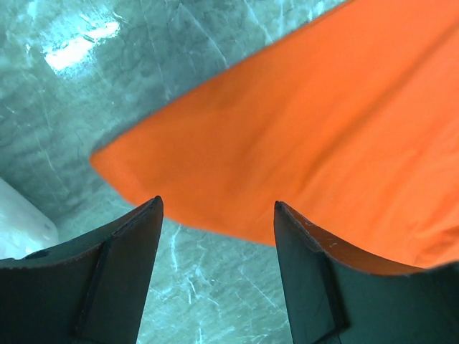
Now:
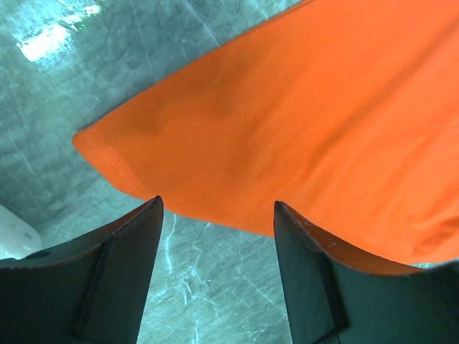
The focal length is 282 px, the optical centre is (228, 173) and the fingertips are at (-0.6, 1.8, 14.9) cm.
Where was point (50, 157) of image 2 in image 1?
[69, 156]
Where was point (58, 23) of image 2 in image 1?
[82, 37]
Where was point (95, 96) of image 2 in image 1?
[111, 101]
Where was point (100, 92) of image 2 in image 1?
[116, 97]
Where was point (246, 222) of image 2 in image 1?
[247, 232]
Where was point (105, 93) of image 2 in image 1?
[120, 98]
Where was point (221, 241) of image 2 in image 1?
[224, 241]
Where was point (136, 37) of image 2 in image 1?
[149, 49]
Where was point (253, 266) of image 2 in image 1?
[256, 268]
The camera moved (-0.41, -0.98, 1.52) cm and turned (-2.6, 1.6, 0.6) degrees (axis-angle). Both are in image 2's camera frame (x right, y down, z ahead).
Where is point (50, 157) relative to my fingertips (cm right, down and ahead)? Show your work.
Match in image 1: (69, 156)
Lens distortion: small
Without the rotation = (69, 156) rotated by (2.6, -1.6, -0.6) degrees = (58, 144)
Disparity in y = 144 − 157 = -13 px
Pixels from centre = 144 − 173 = -29 px
Depth = (focal length × move down − pixels from centre × move ahead) ÷ disparity = (282 × (-0.98) − (-29) × 1.52) ÷ (-13) = (-276.36 − (-44.08)) ÷ (-13) = -232.28 ÷ (-13) = 17.9 cm
Right of the camera ≈ -11.5 cm
Down from the camera ≈ -1.1 cm
From the fingertips = (right, down, depth) − fingertips = (-11.5, -1.1, 17.9) − (-0.6, 1.8, 14.9) = (-10.9, -2.9, 3.0) cm
Between the fingers? no
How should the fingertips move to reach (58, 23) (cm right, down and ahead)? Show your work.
Match in image 1: (82, 37)
Lens distortion: small
Without the rotation = (82, 37) rotated by (2.6, -1.6, -0.6) degrees = (67, 20)
Disparity in x = 67 − 58 = 9 px, too small to triangulate
Estimated depth ≈ 14.4 cm
Right of the camera ≈ -8.8 cm
Down from the camera ≈ -7.8 cm
From the fingertips = (right, down, depth) − fingertips = (-8.8, -7.8, 14.4) − (-0.6, 1.8, 14.9) = (-8.2, -9.6, -0.5) cm
Between the fingers? no
